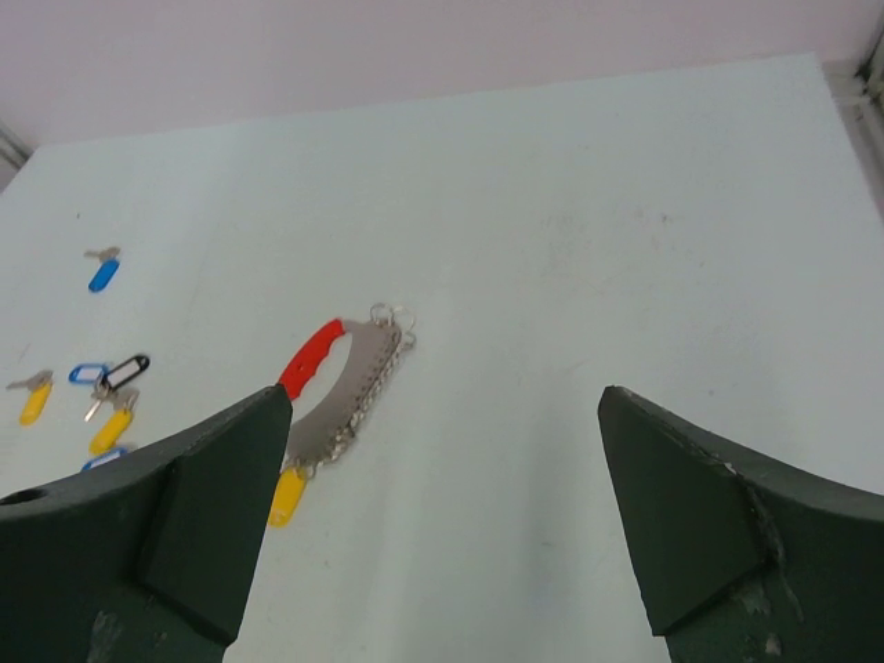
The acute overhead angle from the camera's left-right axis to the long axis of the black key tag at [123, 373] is 35 deg.
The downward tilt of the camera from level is 55 deg.
